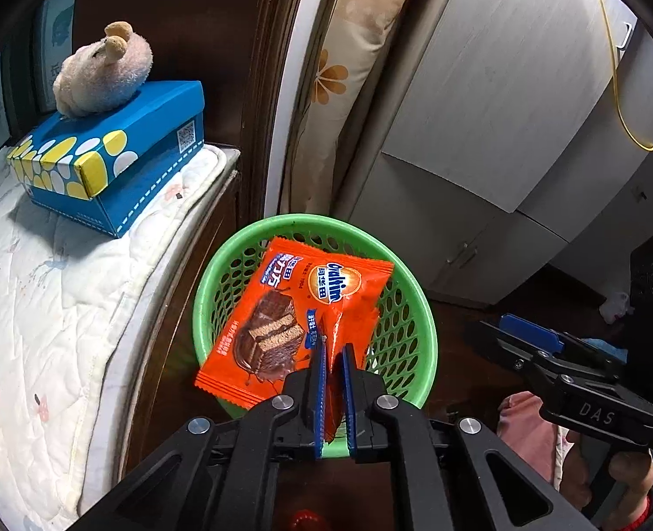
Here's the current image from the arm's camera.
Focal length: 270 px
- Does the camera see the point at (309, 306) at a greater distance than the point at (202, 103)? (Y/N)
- N.
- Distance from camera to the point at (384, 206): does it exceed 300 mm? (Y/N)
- Y.
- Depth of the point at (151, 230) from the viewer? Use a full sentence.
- The z-distance from the camera to the point at (151, 230) is 195 mm.
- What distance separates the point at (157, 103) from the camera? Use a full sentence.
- The distance between the camera and the point at (157, 103) comes out to 165 mm.
